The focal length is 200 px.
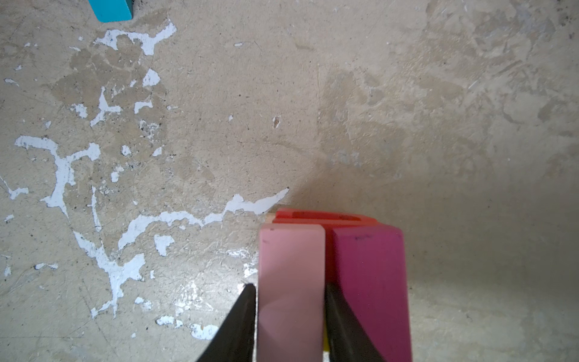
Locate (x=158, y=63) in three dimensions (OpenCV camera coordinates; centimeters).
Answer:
(-11.0, -9.2, 17.2)

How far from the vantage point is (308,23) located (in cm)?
17.4

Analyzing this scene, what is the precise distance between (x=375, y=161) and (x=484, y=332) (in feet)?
0.486

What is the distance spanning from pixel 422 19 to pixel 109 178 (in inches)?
11.39

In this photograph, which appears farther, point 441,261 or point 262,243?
point 441,261

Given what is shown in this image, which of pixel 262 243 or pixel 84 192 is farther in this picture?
pixel 84 192

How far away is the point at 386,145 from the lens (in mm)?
167

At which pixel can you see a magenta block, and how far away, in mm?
(370, 266), 88 mm

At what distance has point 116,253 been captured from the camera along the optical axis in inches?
6.41

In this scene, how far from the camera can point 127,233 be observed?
0.164 meters

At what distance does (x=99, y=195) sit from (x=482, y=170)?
1.018 ft

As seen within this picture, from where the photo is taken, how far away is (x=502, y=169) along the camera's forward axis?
0.540 ft

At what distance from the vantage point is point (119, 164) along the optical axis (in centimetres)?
16.7

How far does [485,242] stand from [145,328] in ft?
0.900

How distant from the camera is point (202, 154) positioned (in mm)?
167

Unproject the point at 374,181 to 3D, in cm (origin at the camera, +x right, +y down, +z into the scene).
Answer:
(6.9, 0.1, 16.5)

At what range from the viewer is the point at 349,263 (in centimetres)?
8.7

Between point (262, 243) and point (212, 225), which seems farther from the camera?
point (212, 225)
